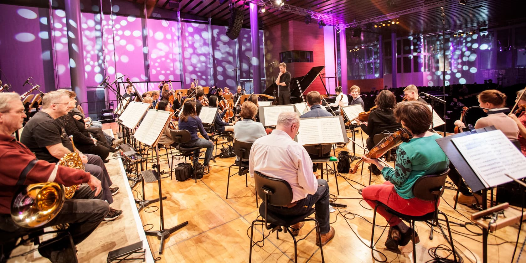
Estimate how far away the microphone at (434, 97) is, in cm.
347.7
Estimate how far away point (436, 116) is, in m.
4.121
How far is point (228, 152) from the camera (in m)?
6.191
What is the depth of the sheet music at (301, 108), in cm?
565.2
